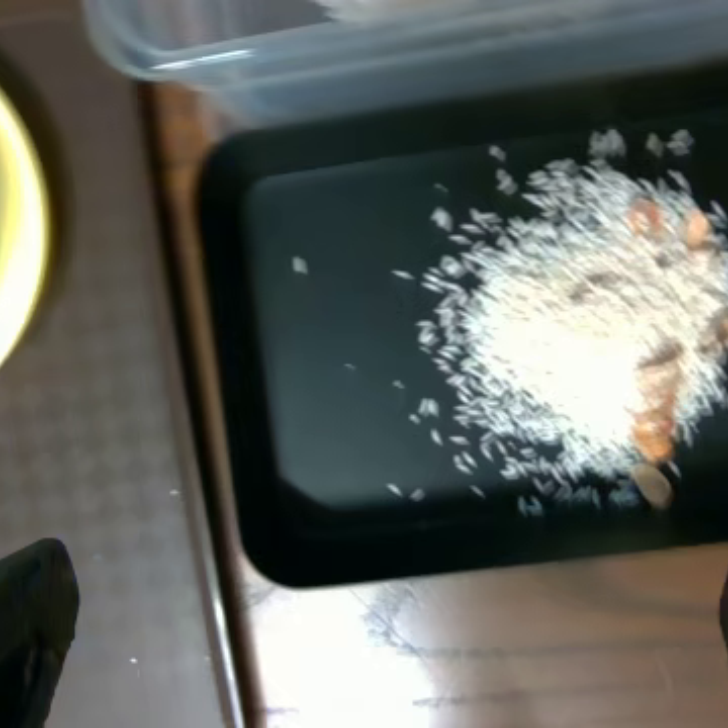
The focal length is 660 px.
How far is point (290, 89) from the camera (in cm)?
23.4
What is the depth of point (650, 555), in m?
0.300
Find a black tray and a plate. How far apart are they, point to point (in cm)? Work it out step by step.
Black tray: at (278, 466), depth ≈ 30.6 cm
Plate: at (3, 265), depth ≈ 30.6 cm
Offset across the image ≈ 15.9 cm
Depth offset = 30.6 − 30.6 = 0.0 cm
Straight-line distance = √(offset across the image² + depth offset²) = √(15.9² + 0.0²) = 15.9 cm
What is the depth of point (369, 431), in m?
0.303
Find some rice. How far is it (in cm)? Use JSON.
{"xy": [579, 334], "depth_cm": 29.2}
